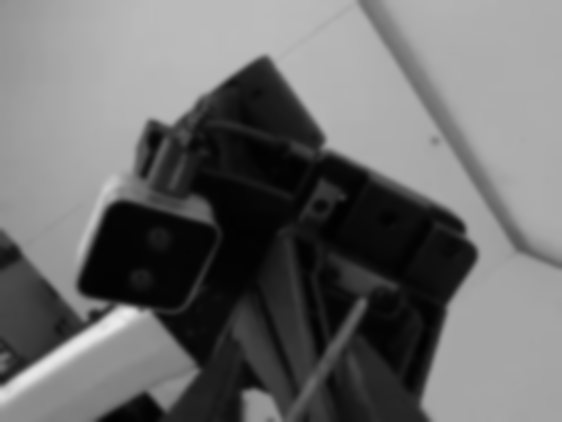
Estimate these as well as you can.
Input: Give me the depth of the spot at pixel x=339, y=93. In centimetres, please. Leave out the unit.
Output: 83.2
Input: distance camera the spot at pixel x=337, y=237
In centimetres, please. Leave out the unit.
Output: 16.9
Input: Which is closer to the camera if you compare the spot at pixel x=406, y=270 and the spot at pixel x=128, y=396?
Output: spot at pixel x=406, y=270
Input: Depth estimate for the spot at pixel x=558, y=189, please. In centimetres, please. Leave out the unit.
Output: 68.9
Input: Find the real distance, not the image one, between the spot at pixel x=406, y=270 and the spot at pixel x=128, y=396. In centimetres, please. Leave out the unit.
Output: 21.2
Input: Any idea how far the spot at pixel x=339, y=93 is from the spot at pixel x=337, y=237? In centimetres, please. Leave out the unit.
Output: 70.8
